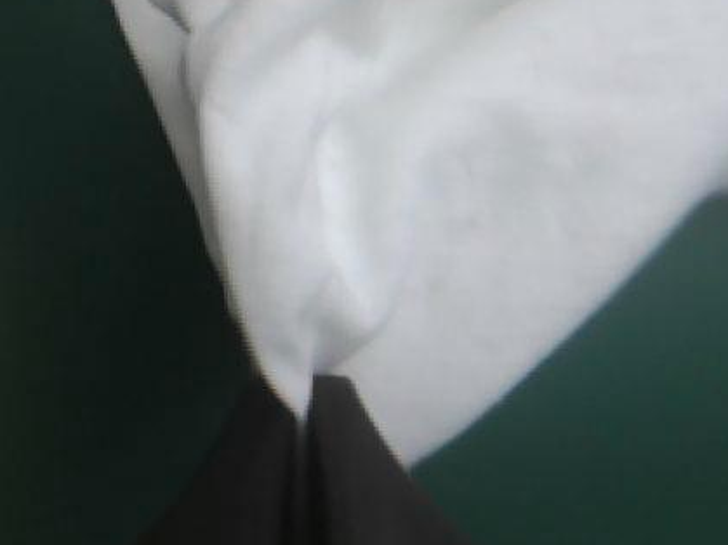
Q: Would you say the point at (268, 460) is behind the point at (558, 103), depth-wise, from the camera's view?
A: No
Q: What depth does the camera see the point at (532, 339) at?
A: 17.3 cm
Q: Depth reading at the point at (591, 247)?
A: 17.3 cm
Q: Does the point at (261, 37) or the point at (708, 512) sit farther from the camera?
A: The point at (708, 512)
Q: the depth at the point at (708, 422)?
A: 20.4 cm
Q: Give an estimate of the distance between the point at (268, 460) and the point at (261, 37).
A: 8.7 cm
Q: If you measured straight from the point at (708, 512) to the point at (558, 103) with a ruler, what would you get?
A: 10.4 cm
